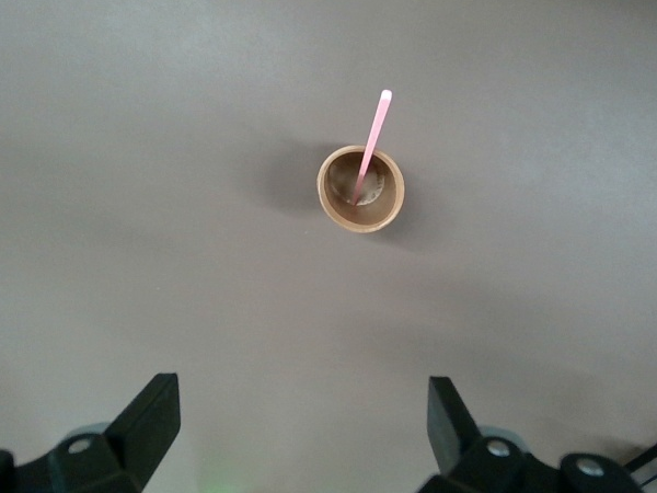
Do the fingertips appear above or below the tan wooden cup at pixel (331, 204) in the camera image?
below

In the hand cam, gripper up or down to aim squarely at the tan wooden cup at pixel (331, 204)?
up

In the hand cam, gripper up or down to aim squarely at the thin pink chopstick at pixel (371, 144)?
up

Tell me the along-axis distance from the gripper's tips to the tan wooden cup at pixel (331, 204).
260mm

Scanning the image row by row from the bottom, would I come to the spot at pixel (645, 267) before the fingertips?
no

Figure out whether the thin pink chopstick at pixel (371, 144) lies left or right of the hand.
right

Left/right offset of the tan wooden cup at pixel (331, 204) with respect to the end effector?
9mm to the right

